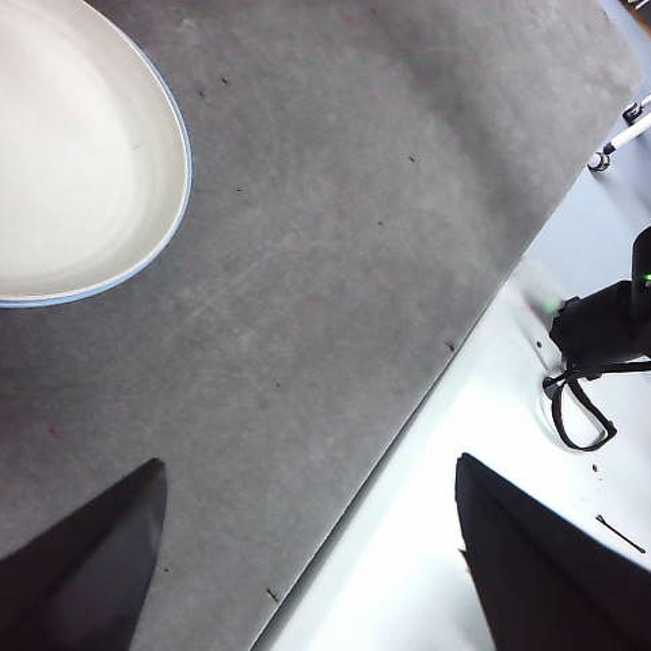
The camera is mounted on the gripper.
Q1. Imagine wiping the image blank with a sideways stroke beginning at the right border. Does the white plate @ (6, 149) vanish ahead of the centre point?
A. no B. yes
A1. A. no

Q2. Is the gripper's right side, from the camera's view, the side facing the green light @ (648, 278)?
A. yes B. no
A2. A. yes

